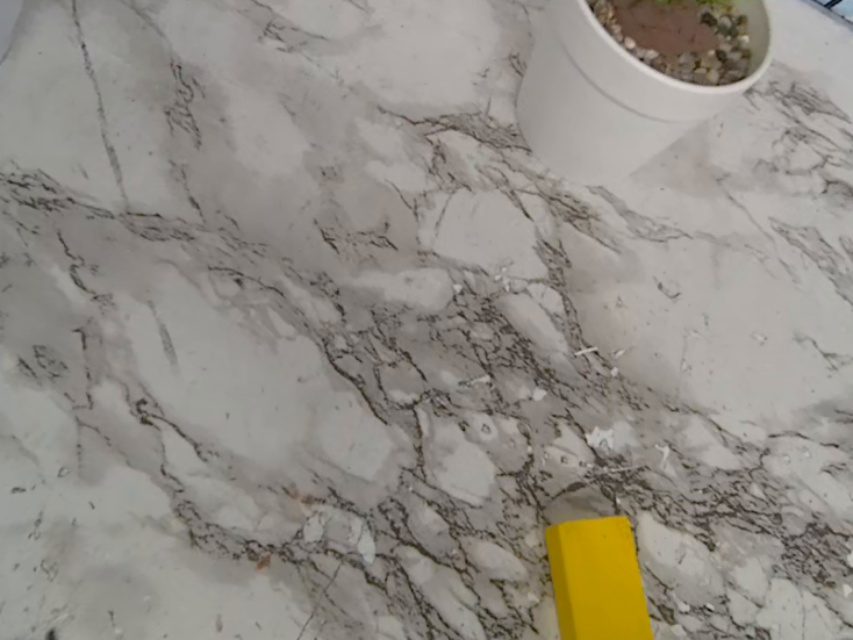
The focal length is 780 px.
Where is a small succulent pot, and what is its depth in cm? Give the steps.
Location: (642, 66)
Edges: (537, 24), (734, 99)
Apparent span = sqrt((734 - 537)^2 + (99 - 24)^2) = 211 px
Actual span ≈ 8.3 cm
Distance from the camera = focal length * actual span / apparent span = 780 * 8.3 / 211 = 30.7 cm
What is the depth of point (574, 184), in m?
0.37
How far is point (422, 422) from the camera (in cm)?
30.1
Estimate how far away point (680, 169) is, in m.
0.39
